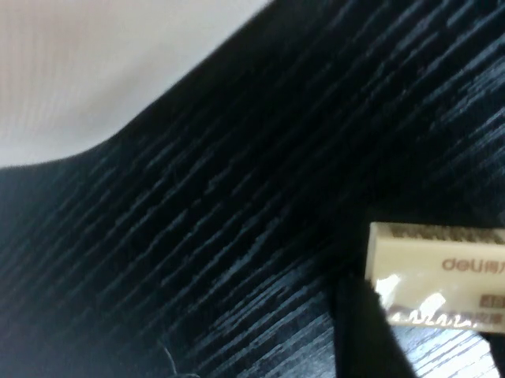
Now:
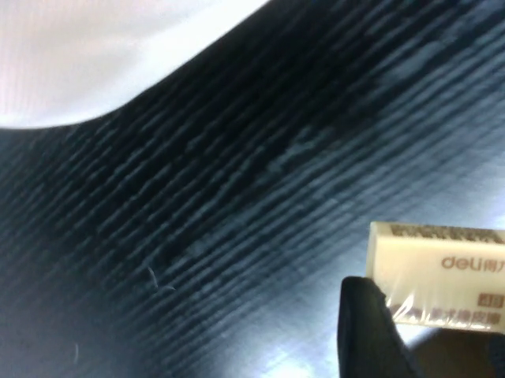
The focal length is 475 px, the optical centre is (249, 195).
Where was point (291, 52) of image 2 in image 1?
[348, 49]
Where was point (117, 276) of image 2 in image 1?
[125, 358]
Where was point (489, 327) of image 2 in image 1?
moved
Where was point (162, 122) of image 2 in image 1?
[174, 155]
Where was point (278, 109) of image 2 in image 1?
[332, 130]
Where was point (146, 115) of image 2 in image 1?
[152, 147]
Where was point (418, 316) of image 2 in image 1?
moved
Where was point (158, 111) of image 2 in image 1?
[168, 141]
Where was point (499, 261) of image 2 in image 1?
moved
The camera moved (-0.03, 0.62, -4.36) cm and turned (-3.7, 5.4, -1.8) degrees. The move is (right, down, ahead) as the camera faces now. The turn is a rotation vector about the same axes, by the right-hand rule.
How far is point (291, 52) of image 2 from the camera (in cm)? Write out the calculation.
Same point in image 1: (348, 49)
Lens distortion: small
With the camera's turn undone = (348, 49) rotated by (3.7, -5.4, 1.8) degrees = (309, 20)
Disparity in y = 20 - 52 = -32 px
Pixels from centre = 20 - 195 = -175 px
Depth = (focal length × move down - pixels from centre × move ahead) / disparity = (475 × 0.62 - (-175) × (-4.36)) / (-32) = (294.5 - 763) / (-32) = -468.5 / (-32) = 14.6 cm
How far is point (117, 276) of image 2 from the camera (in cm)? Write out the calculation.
Same point in image 1: (125, 358)
Lens distortion: small
With the camera's turn undone = (125, 358) rotated by (3.7, -5.4, 1.8) degrees = (74, 324)
Disparity in y = 324 - 276 = 48 px
Pixels from centre = 324 - 195 = 129 px
Depth = (focal length × move down - pixels from centre × move ahead) / disparity = (475 × 0.62 - 129 × (-4.36)) / 48 = (294.5 - (-562.44)) / 48 = 856.94 / 48 = 17.9 cm
